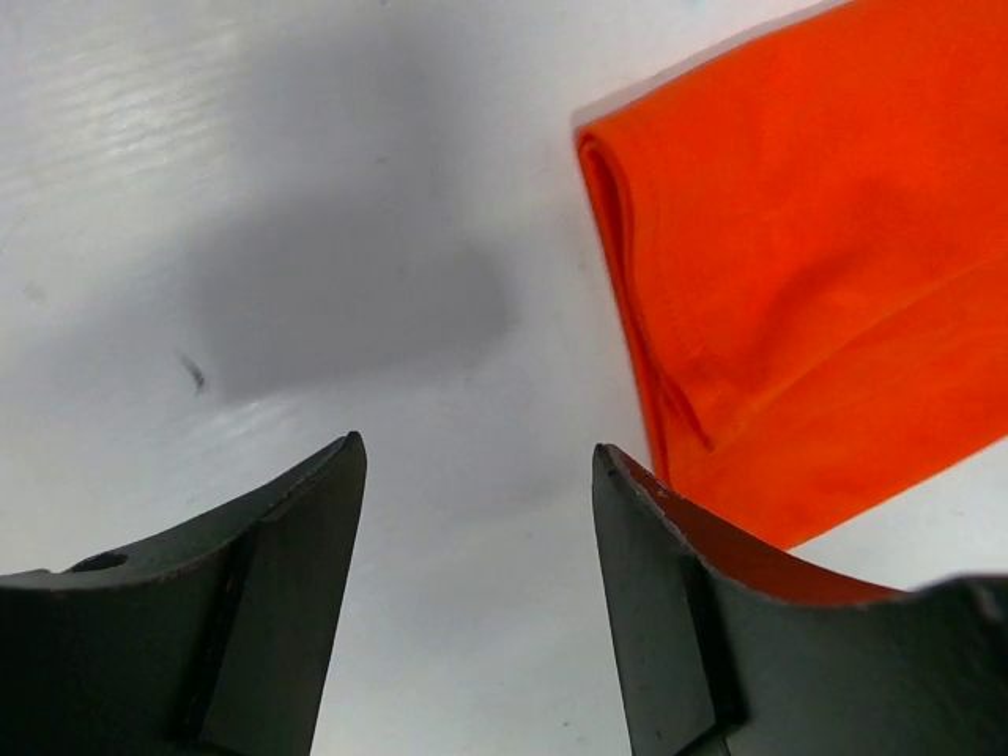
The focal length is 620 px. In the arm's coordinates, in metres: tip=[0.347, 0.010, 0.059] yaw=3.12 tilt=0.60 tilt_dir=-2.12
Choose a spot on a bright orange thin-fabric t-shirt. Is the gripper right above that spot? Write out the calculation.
Bright orange thin-fabric t-shirt: at (799, 203)
Where the gripper would land: (431, 382)
Error right in the image ~ 0.127 m
Error up in the image ~ 0.053 m
Image right, in the arm's axes = (cos(yaw), sin(yaw)) = (cos(3.12), sin(3.12)) = (-1.000, 0.022)
Image up, in the arm's axes = (-sin(yaw), cos(yaw)) = (-0.022, -1.000)
Move = error right * image right + error up * image up = 0.127 * (-1.000, 0.022) + 0.053 * (-0.022, -1.000) = (-0.128, -0.050) m
New position = tip + move = (0.347, 0.010) + (-0.128, -0.050) = (0.219, -0.040) m
Distance to move = sqrt((-0.128)**2 + (-0.050)**2) = 0.137 m
Lined up (within 0.02 m)? 0.137 >= 0.02, so no
